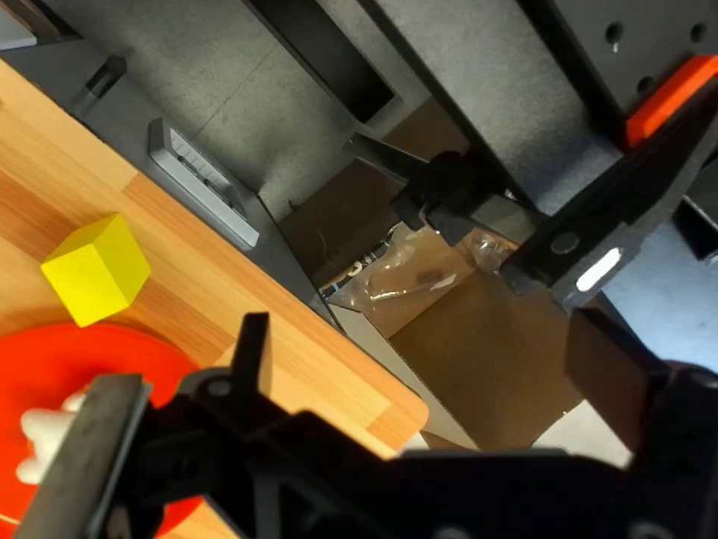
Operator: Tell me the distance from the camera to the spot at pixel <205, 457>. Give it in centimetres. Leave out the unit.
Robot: 11.1
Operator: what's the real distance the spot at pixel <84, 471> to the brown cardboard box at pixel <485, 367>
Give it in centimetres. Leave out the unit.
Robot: 84.8
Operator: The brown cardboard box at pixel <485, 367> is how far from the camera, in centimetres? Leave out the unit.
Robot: 89.0
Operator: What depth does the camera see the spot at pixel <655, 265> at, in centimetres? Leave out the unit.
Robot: 26.1
